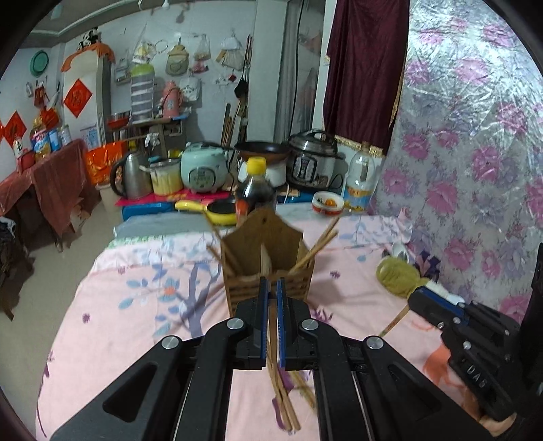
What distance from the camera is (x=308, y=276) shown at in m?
0.339

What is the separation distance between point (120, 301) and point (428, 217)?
897mm

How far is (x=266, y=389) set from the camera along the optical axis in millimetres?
249

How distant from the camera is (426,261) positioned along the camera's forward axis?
1.379 ft

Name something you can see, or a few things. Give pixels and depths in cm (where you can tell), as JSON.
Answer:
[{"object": "dark sauce bottle", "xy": [255, 193], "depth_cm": 34.8}, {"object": "chopstick", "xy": [272, 326]}, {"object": "pink deer-print cloth", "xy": [136, 322], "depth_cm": 31.7}, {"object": "wooden slatted utensil holder", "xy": [268, 268], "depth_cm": 32.0}]

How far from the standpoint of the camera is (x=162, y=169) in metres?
0.797

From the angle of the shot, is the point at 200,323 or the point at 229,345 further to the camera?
the point at 200,323

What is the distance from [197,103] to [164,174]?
1573 mm

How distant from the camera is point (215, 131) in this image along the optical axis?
212.2cm

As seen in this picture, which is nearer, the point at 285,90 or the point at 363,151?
the point at 363,151

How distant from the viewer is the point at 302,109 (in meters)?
1.851

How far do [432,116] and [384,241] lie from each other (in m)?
0.448

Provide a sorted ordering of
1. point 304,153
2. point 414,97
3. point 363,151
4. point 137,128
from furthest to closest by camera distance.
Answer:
point 137,128, point 304,153, point 363,151, point 414,97

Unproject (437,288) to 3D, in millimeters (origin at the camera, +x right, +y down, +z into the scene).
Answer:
(366, 127, 345)

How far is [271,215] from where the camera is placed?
33.6 cm

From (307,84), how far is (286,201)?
5.674 feet

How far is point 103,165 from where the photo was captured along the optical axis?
4.376 feet

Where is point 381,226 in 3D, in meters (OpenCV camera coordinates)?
(0.392, -0.015, 0.678)
